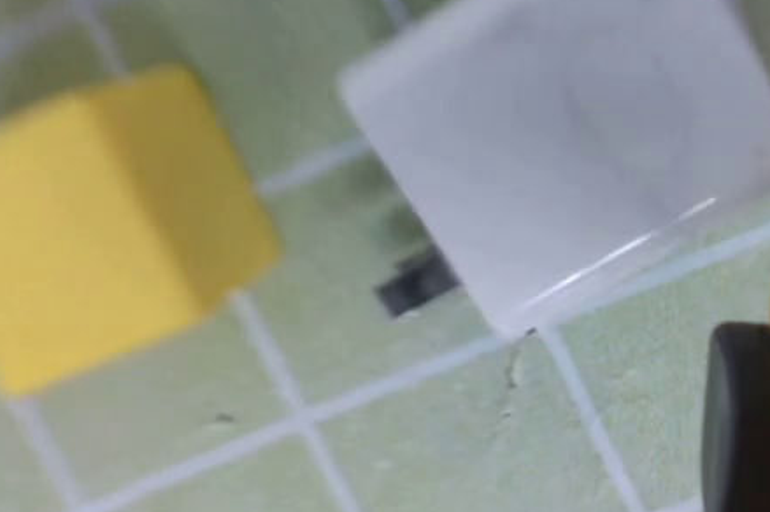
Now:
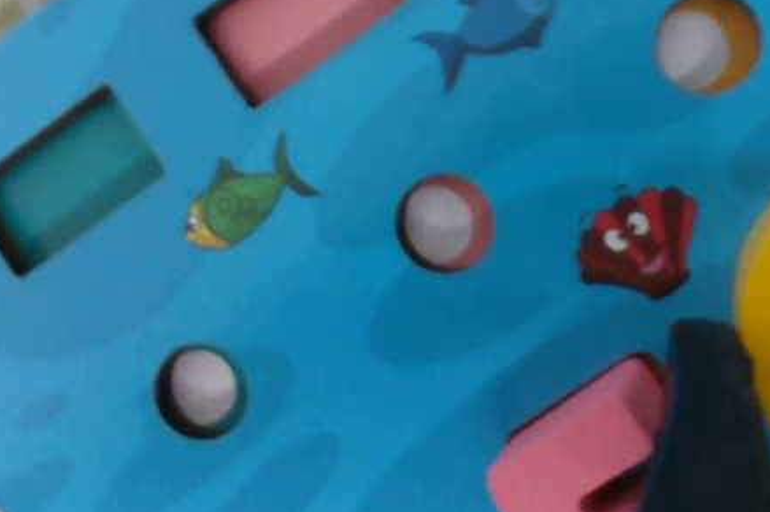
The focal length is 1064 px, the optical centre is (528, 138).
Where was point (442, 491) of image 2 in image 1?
out of view
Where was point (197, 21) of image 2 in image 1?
out of view
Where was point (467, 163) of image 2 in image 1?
out of view
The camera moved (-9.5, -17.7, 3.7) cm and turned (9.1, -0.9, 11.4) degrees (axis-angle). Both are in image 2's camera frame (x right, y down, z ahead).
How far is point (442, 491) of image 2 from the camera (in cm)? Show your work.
Same point in image 1: out of view, so can't triangulate
Estimated depth ≈ 13.5 cm
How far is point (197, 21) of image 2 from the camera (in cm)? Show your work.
Same point in image 1: out of view, so can't triangulate
Estimated depth ≈ 13.8 cm
